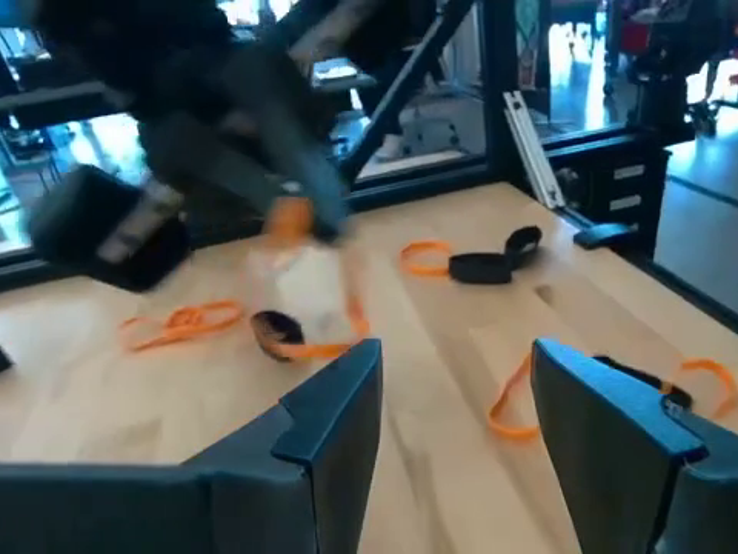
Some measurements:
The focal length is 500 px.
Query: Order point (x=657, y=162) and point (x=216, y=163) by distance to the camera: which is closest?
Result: Point (x=216, y=163)
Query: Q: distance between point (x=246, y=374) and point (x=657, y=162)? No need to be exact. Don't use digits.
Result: Fifty-eight centimetres
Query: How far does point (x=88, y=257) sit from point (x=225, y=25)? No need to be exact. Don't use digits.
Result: Eleven centimetres
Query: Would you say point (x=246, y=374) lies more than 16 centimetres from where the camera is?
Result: Yes
